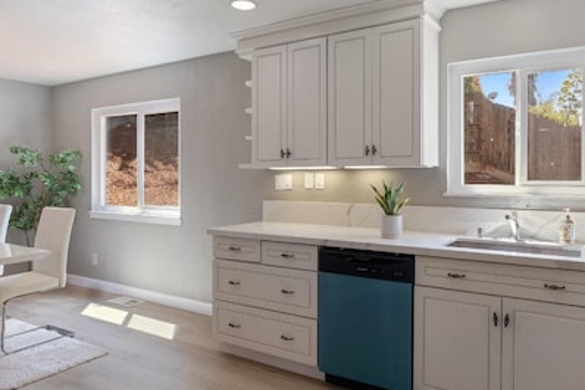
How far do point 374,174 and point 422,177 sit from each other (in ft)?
1.22

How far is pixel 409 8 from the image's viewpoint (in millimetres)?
2657

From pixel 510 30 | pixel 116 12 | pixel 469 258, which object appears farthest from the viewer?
pixel 116 12

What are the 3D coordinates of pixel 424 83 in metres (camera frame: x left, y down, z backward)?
(-0.82, -0.69, -2.68)

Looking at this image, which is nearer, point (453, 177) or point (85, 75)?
point (453, 177)

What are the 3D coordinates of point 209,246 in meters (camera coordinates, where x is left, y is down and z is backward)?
(0.74, 0.47, -4.24)

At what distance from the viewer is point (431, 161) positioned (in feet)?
9.17

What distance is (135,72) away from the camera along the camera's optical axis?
4.82m

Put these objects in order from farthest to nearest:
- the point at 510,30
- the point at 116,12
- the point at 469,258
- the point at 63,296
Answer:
the point at 63,296
the point at 116,12
the point at 510,30
the point at 469,258

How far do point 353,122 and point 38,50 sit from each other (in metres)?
2.98

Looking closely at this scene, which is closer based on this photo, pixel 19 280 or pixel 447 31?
pixel 447 31

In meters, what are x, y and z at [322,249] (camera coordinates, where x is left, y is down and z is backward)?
(-0.19, 0.33, -2.72)

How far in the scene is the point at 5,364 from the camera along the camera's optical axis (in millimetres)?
3225

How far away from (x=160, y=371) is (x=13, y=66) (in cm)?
353

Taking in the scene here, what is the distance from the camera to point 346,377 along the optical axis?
2.67 metres

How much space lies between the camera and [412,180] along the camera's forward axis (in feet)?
9.94

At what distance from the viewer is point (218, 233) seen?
3.21 m

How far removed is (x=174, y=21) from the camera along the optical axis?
3266 millimetres

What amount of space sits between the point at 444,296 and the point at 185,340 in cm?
215

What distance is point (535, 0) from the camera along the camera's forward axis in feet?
8.26

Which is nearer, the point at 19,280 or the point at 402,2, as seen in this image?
the point at 402,2

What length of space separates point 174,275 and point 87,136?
2.02m

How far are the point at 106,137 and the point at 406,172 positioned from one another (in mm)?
3663
